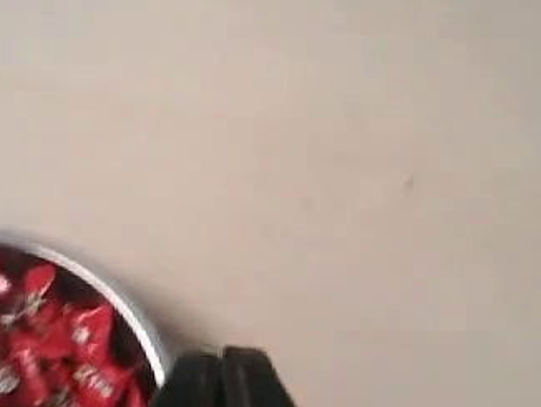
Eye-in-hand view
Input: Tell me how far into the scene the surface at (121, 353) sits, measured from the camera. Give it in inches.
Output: 15.1 in
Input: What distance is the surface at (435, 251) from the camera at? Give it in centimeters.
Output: 42.9 cm
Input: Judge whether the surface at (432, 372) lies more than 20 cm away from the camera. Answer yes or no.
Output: Yes
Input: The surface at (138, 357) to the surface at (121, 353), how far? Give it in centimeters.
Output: 0.9 cm
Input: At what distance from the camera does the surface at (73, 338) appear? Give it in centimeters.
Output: 38.5 cm
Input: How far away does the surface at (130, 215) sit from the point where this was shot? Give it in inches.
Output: 17.7 in
